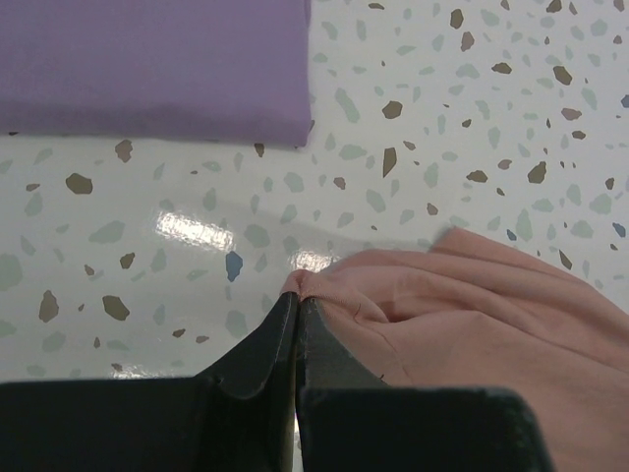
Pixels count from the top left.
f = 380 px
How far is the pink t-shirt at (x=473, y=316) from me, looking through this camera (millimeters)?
274 mm.
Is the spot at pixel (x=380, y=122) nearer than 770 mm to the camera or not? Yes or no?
Yes.
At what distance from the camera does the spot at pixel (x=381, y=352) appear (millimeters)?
263 mm.
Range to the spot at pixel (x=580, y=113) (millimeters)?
349 mm.
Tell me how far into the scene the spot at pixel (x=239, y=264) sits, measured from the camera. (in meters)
0.280 m.
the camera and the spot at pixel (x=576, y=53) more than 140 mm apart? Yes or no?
Yes.
